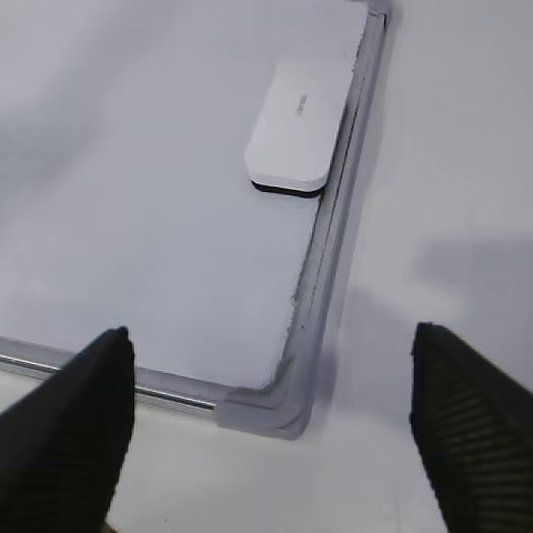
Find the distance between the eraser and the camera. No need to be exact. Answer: The camera is 0.40 meters from the eraser.
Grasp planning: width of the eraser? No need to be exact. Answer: Probably around 0.06 meters.
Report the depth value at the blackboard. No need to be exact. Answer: Roughly 0.37 meters.
